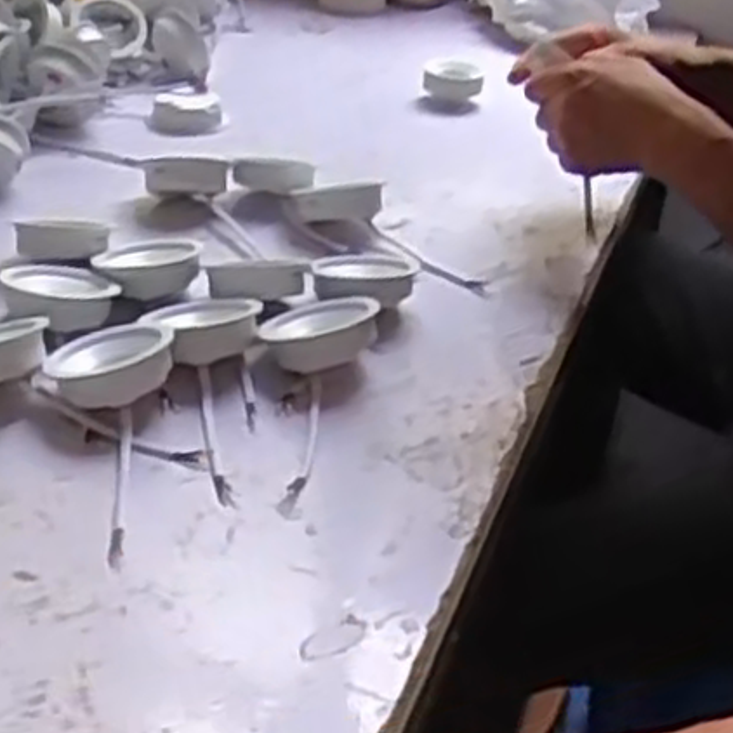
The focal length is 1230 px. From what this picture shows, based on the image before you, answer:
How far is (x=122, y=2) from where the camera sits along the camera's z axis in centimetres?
121.3

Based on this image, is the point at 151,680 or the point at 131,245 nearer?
the point at 151,680

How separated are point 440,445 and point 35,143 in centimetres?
54.8

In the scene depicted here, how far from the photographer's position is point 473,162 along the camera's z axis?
3.530 ft

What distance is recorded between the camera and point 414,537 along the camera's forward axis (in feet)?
1.993

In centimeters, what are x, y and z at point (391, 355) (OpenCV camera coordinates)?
(1.5, -0.7, 76.1)

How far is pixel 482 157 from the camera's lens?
1087 millimetres

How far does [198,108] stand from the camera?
111.6 cm

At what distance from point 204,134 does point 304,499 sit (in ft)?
1.857

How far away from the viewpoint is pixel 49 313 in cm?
71.9

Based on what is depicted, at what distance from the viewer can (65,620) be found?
0.536 metres

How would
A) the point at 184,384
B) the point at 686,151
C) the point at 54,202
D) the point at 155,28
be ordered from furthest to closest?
the point at 155,28
the point at 54,202
the point at 686,151
the point at 184,384

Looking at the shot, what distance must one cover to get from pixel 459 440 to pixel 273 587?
0.546ft

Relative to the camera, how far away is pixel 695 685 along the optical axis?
85.0cm

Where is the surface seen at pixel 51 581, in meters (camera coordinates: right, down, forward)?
(-0.143, 0.097, 0.556)

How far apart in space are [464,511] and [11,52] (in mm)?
612

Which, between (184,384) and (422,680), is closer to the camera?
(422,680)

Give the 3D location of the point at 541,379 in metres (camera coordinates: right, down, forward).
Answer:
(0.106, 0.007, 0.758)

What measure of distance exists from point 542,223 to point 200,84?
390mm

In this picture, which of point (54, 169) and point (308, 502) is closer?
point (308, 502)

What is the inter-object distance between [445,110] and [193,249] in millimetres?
467

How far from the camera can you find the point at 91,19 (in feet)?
3.785

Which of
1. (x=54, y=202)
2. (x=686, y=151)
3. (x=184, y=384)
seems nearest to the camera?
(x=184, y=384)
